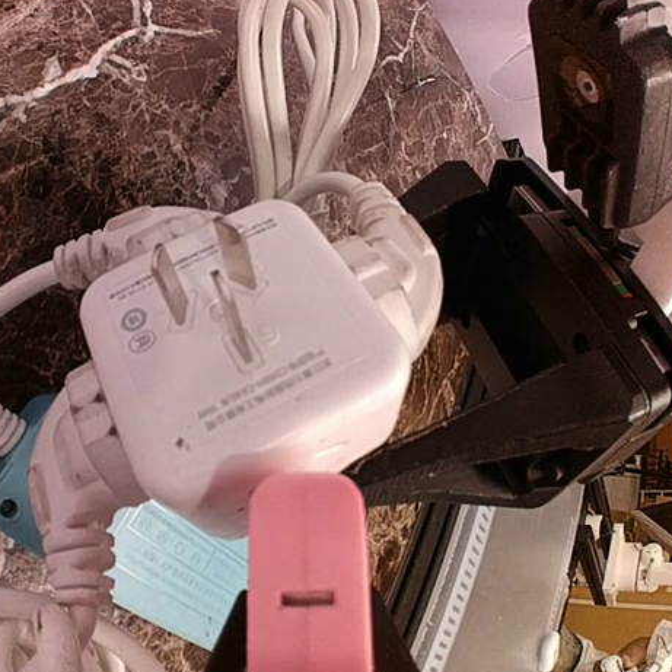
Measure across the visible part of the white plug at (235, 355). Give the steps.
Physical size ~ 5.7 cm
Endpoints: (111, 435), (356, 278)
Apparent size = sqrt((356 - 111)**2 + (435 - 278)**2) = 291 px
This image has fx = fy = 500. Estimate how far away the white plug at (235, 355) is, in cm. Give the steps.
Distance from the camera = focal length * physical size / apparent size = 500 * 5.7 / 291 = 9.8 cm
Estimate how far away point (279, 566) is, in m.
0.063
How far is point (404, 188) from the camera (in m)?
0.353
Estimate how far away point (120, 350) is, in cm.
9.4
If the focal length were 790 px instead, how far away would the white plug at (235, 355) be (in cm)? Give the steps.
Distance from the camera = focal length * physical size / apparent size = 790 * 5.7 / 291 = 15.5 cm
